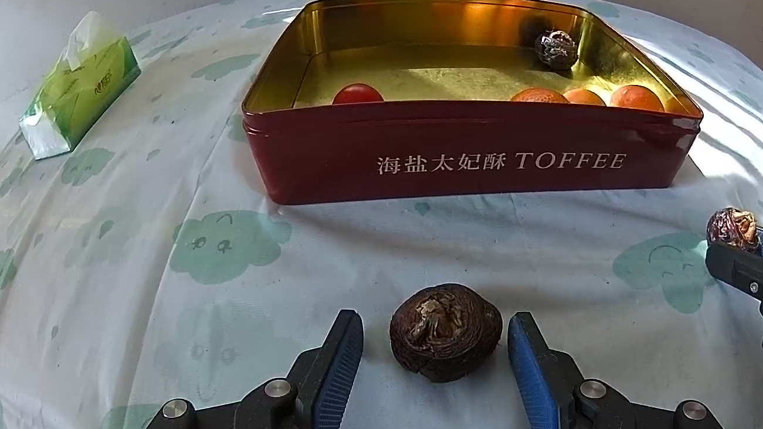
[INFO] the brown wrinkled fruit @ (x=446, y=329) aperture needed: 3 cm
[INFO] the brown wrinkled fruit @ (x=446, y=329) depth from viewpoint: 11 cm
